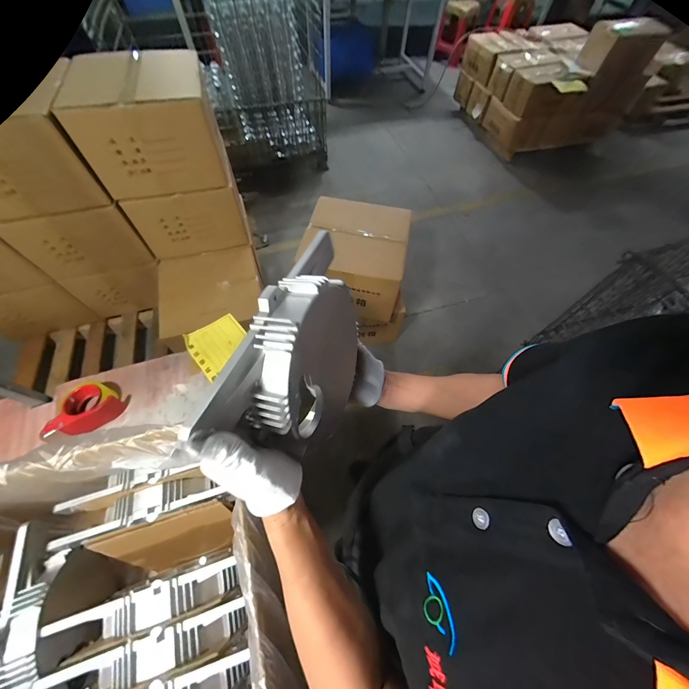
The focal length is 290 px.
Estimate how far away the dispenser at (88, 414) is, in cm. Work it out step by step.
Opposite edges: (40, 434), (120, 391)
Actual size ≈ 20.7 cm
Size in the image = √((120 - 40)² + (434 - 391)²) = 91 px
Depth = focal length · actual size / size in the image = 290 · 20.7 / 91 = 66.0 cm
